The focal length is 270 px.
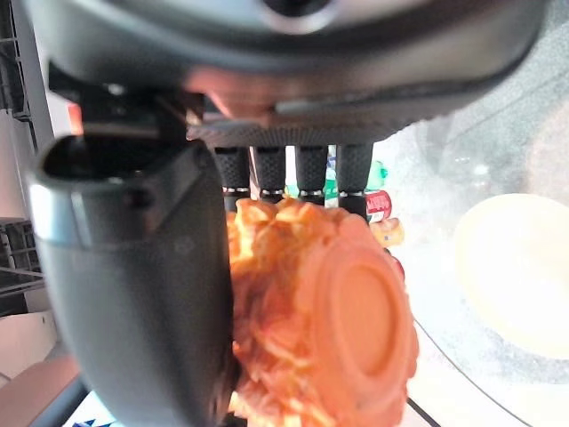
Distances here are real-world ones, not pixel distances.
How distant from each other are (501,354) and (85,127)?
1.637 ft

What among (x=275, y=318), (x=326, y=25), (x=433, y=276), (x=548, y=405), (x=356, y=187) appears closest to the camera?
(x=326, y=25)

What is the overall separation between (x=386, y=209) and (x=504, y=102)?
0.199m

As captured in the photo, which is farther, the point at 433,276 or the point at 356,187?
the point at 433,276

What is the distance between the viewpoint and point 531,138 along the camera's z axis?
0.276m

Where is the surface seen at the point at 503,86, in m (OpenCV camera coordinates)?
(0.238, -0.146, 0.289)

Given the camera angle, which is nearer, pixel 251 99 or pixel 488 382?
pixel 251 99

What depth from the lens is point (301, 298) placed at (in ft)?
0.245

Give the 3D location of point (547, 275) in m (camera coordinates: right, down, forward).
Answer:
(0.273, 0.055, 0.275)

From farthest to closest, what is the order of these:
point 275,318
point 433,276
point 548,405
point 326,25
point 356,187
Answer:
point 433,276 → point 548,405 → point 356,187 → point 275,318 → point 326,25

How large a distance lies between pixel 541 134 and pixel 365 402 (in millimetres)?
329

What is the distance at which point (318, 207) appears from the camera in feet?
0.304

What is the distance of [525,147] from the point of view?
0.282 meters

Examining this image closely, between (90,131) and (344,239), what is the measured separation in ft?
0.229

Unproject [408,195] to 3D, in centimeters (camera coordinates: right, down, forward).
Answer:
(21.8, -4.6, 46.7)

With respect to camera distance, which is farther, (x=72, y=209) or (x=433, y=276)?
(x=433, y=276)

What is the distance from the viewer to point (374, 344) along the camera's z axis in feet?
0.287

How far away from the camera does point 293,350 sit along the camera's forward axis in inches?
2.84

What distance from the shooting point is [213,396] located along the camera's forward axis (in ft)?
0.214

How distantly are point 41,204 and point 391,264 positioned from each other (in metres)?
0.096

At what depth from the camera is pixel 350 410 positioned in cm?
7.6

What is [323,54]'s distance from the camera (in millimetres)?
42

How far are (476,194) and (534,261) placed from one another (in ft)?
0.338
